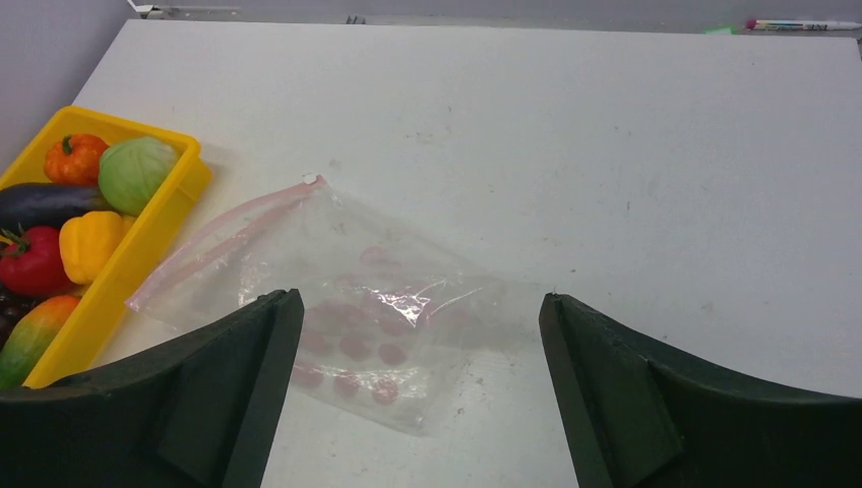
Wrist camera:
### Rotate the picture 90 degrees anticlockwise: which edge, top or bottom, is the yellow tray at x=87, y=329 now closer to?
bottom

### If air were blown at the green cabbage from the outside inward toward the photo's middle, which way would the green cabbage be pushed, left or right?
right

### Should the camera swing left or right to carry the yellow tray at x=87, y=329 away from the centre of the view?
right

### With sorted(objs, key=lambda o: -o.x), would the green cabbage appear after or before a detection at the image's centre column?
after

